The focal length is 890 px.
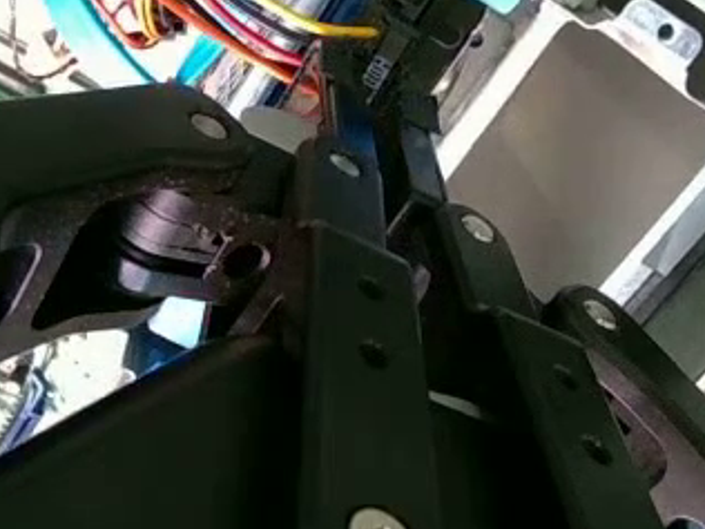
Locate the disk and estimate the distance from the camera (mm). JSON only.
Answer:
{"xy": [387, 59], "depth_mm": 164}

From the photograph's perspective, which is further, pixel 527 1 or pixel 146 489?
pixel 527 1

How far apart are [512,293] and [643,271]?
6.9cm

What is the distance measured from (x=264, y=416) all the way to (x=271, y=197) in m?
0.04

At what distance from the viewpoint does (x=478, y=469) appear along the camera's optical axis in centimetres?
8.8

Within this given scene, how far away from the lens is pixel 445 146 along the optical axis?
173 mm

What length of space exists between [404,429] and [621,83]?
186 millimetres

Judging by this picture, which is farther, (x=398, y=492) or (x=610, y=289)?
(x=610, y=289)

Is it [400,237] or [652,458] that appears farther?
[400,237]

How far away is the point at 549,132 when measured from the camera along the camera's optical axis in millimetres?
270

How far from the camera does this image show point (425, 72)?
16.7cm

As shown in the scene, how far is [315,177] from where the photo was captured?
0.373ft

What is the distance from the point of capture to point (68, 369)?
36.3 centimetres

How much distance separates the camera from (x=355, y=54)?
0.16 meters

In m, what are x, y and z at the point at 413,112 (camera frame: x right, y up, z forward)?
(0.011, 0.027, 0.154)

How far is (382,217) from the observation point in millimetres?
115

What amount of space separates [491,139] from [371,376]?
239mm

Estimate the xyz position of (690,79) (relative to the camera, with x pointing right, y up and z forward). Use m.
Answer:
(0.063, 0.035, 0.165)
